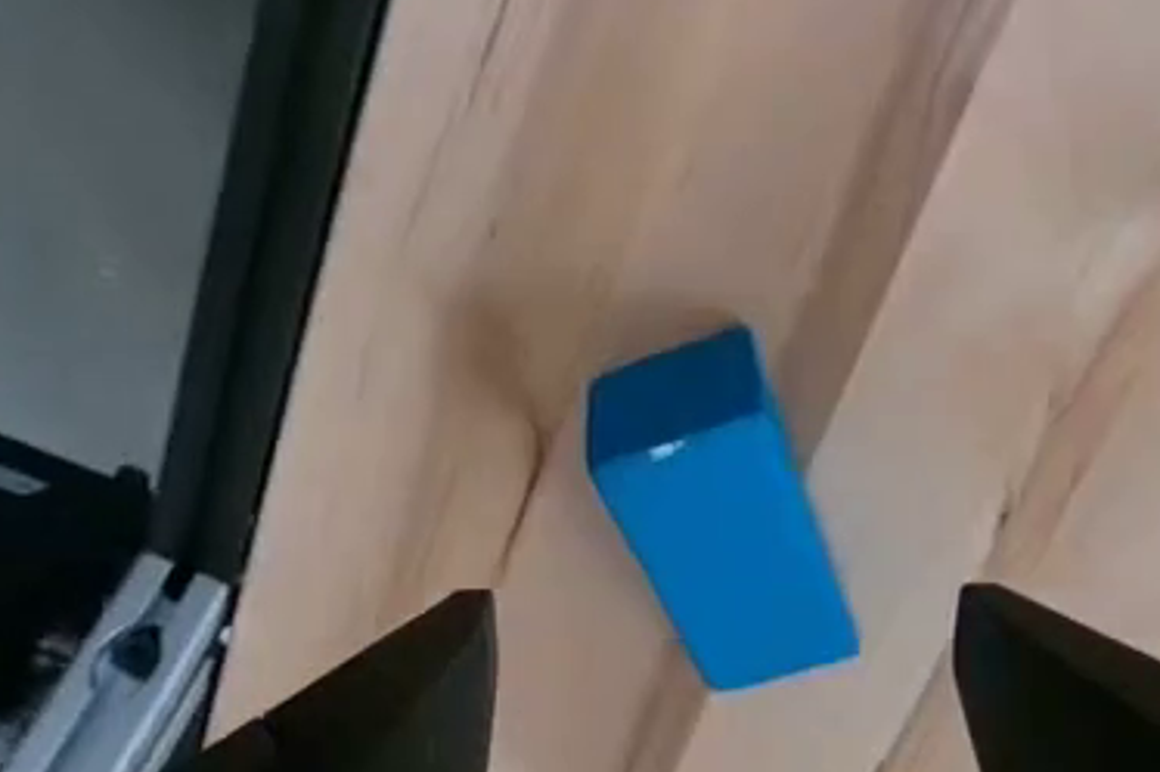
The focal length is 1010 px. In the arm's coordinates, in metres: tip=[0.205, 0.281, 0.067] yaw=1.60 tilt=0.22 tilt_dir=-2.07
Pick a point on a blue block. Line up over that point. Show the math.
Blue block: at (714, 510)
Where the gripper would land: (774, 488)
Gap right in the picture ~ -0.010 m
Gap up in the picture ~ -0.004 m
Picture right, in the arm's axes = (cos(yaw), sin(yaw)) = (cos(1.60), sin(1.60)) = (-0.029, 1.000)
Picture up, in the arm's axes = (-sin(yaw), cos(yaw)) = (-1.000, -0.029)
Move = gap right * picture right + gap up * picture up = -0.010 * (-0.029, 1.000) + (-0.004) * (-1.000, -0.029) = (0.004, -0.010) m
New position = tip + move = (0.205, 0.281) + (0.004, -0.010) = (0.209, 0.271) m
Distance to move = sqrt(0.004**2 + (-0.010)**2) = 0.011 m
Lined up already (within 0.02 m)? 0.011 < 0.02, so yes
